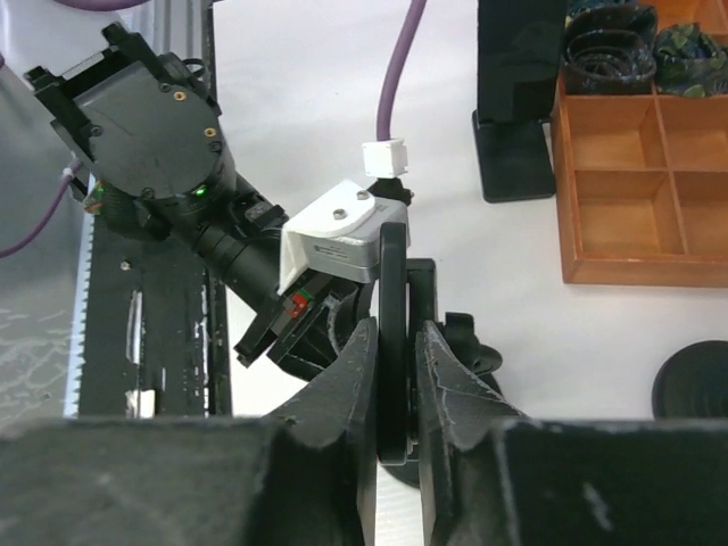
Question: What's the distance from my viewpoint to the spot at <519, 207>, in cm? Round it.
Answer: 46 centimeters

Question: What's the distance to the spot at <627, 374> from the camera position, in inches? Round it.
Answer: 15 inches

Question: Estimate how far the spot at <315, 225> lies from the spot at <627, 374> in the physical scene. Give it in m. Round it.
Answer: 0.30 meters

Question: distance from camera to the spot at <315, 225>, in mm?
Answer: 228 millimeters

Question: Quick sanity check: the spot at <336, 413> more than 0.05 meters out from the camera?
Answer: yes

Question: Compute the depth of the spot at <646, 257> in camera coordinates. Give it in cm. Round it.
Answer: 37 centimeters

